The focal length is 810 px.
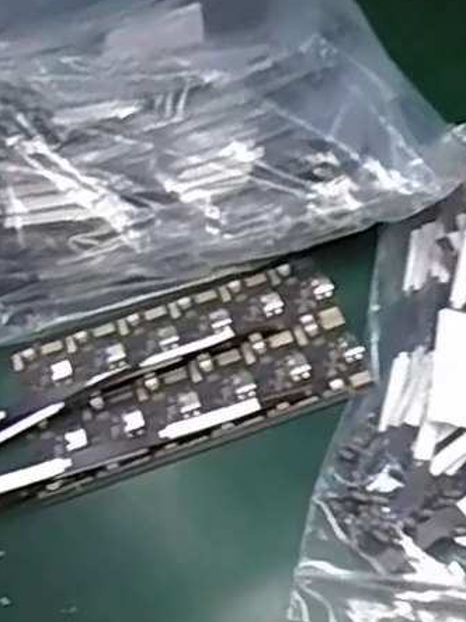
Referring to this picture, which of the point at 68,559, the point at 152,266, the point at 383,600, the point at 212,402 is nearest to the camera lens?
the point at 383,600

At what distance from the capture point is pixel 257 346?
1.089ft

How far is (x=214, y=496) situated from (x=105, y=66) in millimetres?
205

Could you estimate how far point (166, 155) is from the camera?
367 millimetres

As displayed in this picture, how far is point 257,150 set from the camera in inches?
14.16

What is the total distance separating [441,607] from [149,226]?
0.649 ft

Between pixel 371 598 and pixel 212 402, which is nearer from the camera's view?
pixel 371 598

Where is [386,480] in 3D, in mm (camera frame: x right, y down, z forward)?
(52, 58, 268)

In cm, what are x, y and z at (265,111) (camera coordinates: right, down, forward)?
(1.6, -8.5, 36.6)

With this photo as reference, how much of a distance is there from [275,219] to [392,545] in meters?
0.15

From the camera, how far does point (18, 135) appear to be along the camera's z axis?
1.172 ft

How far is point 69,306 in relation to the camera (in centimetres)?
35.7

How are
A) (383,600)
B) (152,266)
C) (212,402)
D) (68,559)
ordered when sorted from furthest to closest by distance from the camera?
(152,266) → (212,402) → (68,559) → (383,600)

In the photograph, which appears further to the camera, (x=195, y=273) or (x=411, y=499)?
(x=195, y=273)

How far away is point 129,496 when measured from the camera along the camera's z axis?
302 millimetres

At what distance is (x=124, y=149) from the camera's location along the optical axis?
0.37m

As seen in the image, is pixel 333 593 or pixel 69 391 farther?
pixel 69 391

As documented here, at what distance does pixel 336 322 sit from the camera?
1.101 ft

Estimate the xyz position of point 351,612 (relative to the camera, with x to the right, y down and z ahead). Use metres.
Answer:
(0.037, 0.096, 0.247)

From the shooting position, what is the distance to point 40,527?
11.85 inches

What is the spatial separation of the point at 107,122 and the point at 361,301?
0.13m

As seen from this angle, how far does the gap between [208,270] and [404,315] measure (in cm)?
8.7

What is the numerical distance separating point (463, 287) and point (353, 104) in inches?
3.62
